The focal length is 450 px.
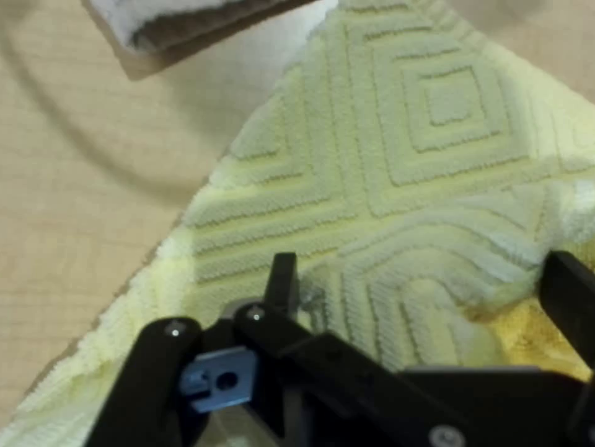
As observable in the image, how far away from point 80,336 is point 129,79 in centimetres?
9.8

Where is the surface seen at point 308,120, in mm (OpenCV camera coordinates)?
(5, -39, 174)

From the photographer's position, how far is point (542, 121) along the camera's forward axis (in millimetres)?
163

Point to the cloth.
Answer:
(185, 17)

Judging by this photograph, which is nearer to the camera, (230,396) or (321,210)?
(230,396)

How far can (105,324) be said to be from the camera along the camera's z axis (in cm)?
16.8

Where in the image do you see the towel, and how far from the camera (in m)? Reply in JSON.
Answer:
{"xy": [408, 167], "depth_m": 0.166}

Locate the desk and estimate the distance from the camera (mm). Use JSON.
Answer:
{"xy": [62, 279], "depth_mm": 176}

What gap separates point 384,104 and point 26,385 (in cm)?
16.7

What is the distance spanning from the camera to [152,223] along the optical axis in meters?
0.18

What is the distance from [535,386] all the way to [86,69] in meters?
0.18

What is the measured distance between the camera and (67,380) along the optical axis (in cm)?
16.2

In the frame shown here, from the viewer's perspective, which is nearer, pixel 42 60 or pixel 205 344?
pixel 205 344

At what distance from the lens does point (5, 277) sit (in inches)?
6.92

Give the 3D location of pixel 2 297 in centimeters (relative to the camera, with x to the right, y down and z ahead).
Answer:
(-10.6, 2.7, 17.5)

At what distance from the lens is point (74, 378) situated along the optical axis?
162 millimetres

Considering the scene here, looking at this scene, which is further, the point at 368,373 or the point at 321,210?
the point at 321,210

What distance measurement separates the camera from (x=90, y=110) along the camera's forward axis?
0.594 ft

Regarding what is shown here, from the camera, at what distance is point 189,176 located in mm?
179

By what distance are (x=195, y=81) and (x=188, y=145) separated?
0.03m
